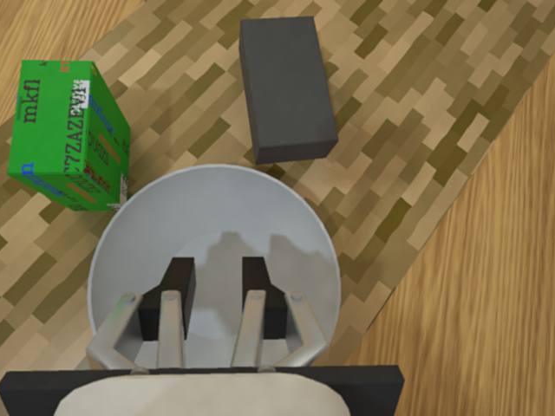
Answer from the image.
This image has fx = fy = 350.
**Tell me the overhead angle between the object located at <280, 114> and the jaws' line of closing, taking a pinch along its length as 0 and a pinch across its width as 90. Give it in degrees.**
83

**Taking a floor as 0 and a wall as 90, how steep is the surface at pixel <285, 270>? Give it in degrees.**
39

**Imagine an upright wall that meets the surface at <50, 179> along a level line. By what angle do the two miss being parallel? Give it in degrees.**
0

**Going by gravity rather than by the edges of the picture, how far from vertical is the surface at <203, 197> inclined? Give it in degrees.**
46

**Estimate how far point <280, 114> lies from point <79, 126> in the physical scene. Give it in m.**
0.112

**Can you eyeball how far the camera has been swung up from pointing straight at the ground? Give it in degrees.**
16

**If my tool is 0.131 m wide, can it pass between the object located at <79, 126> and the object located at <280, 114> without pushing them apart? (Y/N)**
N

